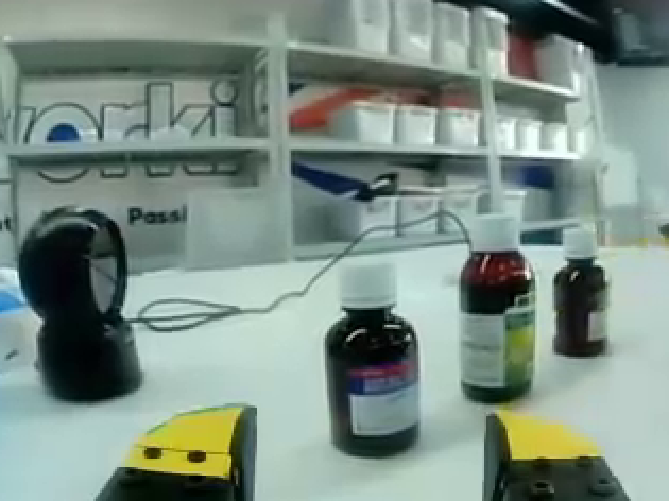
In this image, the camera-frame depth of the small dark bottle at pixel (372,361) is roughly 20.1 cm.
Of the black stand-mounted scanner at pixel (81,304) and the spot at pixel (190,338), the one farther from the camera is the spot at pixel (190,338).
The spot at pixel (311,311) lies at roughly 54.7 cm from the camera.
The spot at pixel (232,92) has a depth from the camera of 181.8 cm.
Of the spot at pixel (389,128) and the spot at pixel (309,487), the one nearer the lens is the spot at pixel (309,487).
